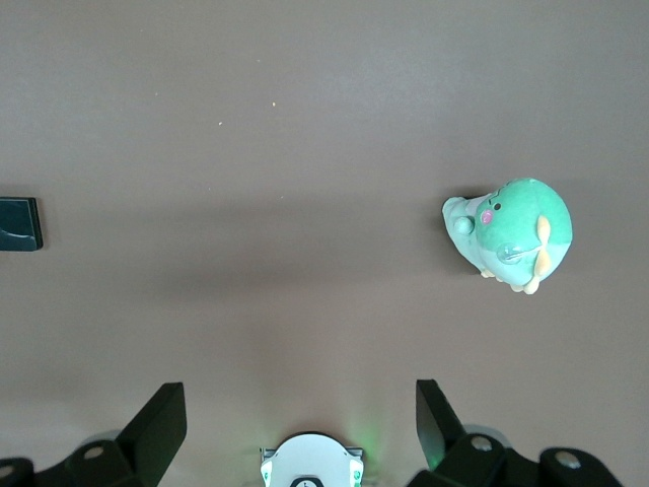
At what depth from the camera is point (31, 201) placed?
0.593 m

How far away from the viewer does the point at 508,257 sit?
437mm

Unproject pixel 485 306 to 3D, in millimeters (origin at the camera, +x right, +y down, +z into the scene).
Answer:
(257, 100, 634)

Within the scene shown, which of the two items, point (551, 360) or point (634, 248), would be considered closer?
point (634, 248)

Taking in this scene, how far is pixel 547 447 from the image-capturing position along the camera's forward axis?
2.321 feet

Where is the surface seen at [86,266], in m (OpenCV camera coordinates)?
(-0.389, 0.034, 0.630)

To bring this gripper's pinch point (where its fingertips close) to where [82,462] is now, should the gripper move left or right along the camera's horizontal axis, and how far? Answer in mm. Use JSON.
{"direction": "left", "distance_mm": 52}

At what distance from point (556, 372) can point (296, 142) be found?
57.8 cm

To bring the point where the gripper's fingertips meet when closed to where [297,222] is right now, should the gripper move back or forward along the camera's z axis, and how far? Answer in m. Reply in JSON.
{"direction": "forward", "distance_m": 0.440}

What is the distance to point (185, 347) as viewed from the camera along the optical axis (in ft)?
2.186

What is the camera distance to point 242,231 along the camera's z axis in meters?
0.609

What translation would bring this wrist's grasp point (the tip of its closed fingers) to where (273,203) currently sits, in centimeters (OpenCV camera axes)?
(-7.0, -12.3, 43.2)

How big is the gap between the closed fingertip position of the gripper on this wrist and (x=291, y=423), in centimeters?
60.3

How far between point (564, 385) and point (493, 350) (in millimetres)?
146

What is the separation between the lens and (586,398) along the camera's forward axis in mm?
677

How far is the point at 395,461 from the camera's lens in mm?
723

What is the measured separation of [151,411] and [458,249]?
50.5cm

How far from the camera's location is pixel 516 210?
42.7 centimetres

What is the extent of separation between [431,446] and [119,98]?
610mm

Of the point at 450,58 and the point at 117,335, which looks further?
the point at 117,335

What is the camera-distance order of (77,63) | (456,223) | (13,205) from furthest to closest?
(13,205)
(77,63)
(456,223)

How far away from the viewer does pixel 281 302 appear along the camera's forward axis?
2.098ft

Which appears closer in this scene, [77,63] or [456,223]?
[456,223]

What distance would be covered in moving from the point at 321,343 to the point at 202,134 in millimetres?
380

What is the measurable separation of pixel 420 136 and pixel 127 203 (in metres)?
0.453

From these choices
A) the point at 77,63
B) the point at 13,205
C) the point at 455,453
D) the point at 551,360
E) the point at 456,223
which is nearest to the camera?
the point at 455,453

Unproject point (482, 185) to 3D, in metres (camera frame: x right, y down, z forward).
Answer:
(0.230, -0.089, 0.581)
